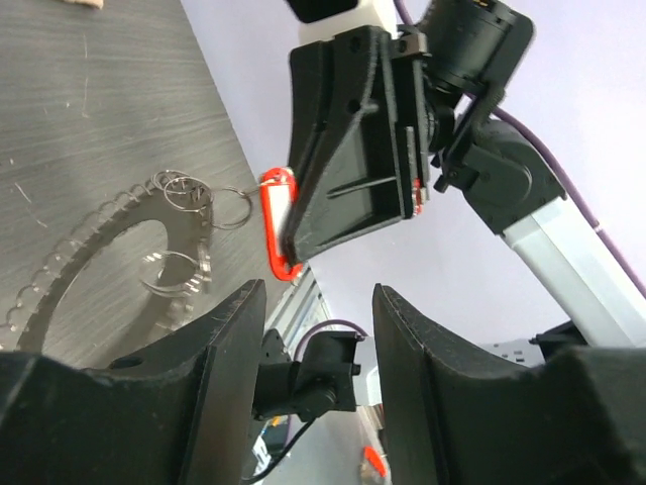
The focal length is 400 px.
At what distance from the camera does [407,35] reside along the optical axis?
20.0 cm

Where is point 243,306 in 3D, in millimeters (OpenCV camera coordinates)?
(-23, 18, 112)

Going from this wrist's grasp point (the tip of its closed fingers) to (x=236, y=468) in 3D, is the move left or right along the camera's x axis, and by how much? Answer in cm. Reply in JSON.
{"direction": "left", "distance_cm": 1.9}

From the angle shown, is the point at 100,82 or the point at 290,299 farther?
the point at 290,299

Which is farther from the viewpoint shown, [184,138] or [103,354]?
[184,138]

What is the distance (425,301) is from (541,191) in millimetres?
491

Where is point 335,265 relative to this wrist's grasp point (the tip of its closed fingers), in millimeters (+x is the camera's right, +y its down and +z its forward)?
(26, 24, 622)

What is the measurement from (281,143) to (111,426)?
2.194 ft

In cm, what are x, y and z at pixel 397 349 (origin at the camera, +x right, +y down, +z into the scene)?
(1.8, 2.5, 9.5)

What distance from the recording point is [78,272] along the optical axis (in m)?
0.329

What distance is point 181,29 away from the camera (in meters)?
0.570

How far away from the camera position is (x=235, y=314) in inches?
4.13

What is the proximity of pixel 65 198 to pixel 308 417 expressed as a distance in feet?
1.075

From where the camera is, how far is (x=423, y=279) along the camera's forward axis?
73.5 centimetres

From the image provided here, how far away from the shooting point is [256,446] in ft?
1.602

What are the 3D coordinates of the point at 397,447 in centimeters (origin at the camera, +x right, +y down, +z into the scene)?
(1.8, 4.9, 9.5)

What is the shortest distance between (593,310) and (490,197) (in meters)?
0.148

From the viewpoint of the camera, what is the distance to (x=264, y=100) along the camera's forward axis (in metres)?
0.664

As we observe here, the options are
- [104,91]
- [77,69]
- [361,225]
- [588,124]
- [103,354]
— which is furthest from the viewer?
[588,124]

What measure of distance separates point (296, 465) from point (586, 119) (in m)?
0.643

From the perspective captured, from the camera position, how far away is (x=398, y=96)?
0.215 meters

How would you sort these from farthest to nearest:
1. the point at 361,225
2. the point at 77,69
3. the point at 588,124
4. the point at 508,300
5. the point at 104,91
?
the point at 508,300, the point at 588,124, the point at 104,91, the point at 77,69, the point at 361,225

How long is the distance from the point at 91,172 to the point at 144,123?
0.111 metres

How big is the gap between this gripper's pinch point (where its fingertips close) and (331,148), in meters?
0.071

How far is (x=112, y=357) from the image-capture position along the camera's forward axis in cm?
33.8

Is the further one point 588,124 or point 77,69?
point 588,124

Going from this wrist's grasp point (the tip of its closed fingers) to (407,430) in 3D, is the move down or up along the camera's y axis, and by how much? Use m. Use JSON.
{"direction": "down", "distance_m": 0.023}
